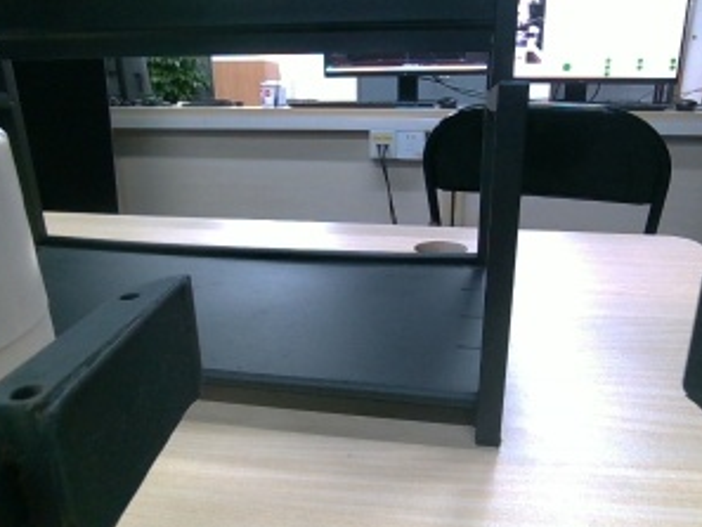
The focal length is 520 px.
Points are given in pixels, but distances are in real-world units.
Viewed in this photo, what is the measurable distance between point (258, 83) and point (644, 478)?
406.7 centimetres

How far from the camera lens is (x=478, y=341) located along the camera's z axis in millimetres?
259

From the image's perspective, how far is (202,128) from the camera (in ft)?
5.571

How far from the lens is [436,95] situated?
6.349 feet

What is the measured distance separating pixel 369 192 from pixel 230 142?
47.9cm

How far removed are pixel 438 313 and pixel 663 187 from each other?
78.7 centimetres

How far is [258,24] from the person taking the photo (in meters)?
0.343

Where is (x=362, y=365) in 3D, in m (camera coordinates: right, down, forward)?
(0.006, 0.047, 0.241)

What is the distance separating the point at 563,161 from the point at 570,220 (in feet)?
2.098

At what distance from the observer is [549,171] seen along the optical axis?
36.89 inches

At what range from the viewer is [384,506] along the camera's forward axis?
0.174 meters

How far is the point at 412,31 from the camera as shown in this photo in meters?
0.325

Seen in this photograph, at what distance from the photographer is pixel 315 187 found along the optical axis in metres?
1.693

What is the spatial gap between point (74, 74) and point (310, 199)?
0.729 m

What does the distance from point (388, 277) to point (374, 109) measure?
52.05 inches

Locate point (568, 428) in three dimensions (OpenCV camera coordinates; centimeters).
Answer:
(9.2, 7.0, 21.1)

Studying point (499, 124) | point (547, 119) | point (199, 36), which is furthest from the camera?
point (547, 119)

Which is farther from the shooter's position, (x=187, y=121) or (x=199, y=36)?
(x=187, y=121)

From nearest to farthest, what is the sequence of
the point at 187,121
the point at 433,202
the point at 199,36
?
the point at 199,36 → the point at 433,202 → the point at 187,121

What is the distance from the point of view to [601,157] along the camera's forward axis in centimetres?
88.6

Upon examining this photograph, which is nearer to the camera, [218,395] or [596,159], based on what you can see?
[218,395]

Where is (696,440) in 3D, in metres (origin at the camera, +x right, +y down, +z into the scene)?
(0.142, 0.073, 0.199)

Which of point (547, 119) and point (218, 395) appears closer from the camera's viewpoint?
point (218, 395)
